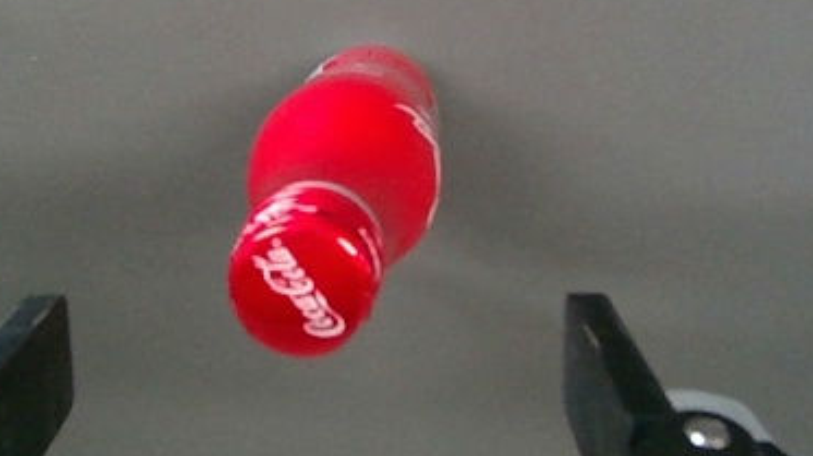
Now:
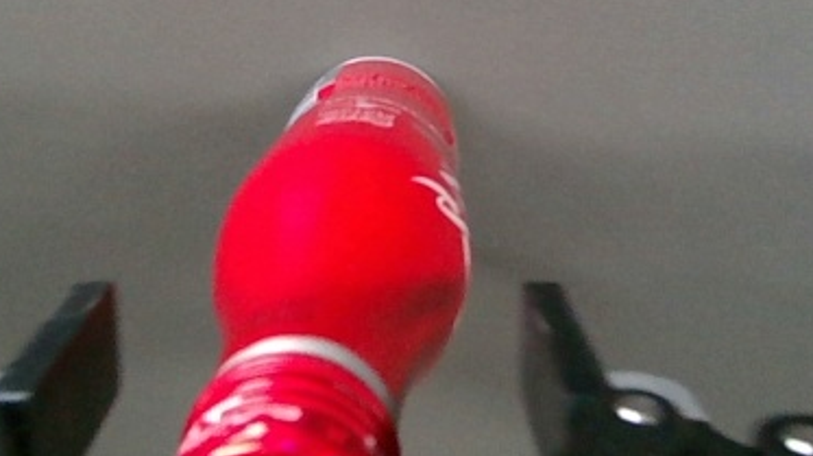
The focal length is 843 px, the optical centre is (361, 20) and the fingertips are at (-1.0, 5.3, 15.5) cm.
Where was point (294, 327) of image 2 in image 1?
[314, 175]
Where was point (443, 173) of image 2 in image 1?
[421, 109]
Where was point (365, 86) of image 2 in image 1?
[363, 57]
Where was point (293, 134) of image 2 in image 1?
[304, 86]
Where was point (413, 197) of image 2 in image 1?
[396, 119]
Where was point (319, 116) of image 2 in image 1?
[323, 75]
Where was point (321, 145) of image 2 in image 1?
[328, 87]
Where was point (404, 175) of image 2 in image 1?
[389, 104]
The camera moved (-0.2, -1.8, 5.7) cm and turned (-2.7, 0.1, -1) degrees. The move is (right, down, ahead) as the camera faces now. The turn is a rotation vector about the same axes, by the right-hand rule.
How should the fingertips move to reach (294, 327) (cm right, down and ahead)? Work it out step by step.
In image 1: (314, 175)
Lens distortion: small
Corrected for the turn = (314, 175) rotated by (2.7, -0.1, 1) degrees = (311, 133)
Shift in y = 133 − 327 = -194 px
Pixels from centre = 133 − 20 = 113 px
Depth = (focal length × move down − pixels from centre × move ahead) / shift = (843 × (-1.8) − 113 × 5.7) / (-194) = (-1517.4 − 644.1) / (-194) = -2161.5 / (-194) = 11.1 cm
Right of the camera = (x − centre x) × depth / focal length = (294 − 361) × 11.1 / 843 = -0.9 cm
Down from the camera = (y − centre y) × depth / focal length = (327 − 20) × 11.1 / 843 = 4.0 cm
From the fingertips = (right, down, depth) − fingertips = (-0.9, 4.0, 11.1) − (-1.0, 5.3, 15.5) = (0.1, -1.3, -4.4) cm
Between the fingers? no
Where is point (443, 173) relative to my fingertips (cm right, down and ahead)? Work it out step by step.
In image 1: (421, 109)
Lens distortion: small
Corrected for the turn = (421, 109) rotated by (2.7, -0.1, 1) degrees = (418, 70)
Shift in y = 70 − 173 = -103 px
Pixels from centre = 70 − 20 = 50 px
Depth = (focal length × move down − pixels from centre × move ahead) / shift = (843 × (-1.8) − 50 × 5.7) / (-103) = (-1517.4 − 285) / (-103) = -1802.4 / (-103) = 17.5 cm
Right of the camera = (x − centre x) × depth / focal length = (443 − 361) × 17.5 / 843 = 1.7 cm
Down from the camera = (y − centre y) × depth / focal length = (173 − 20) × 17.5 / 843 = 3.2 cm
From the fingertips = (right, down, depth) − fingertips = (1.7, 3.2, 17.5) − (-1.0, 5.3, 15.5) = (2.7, -2.1, 2.0) cm
Between the fingers? no
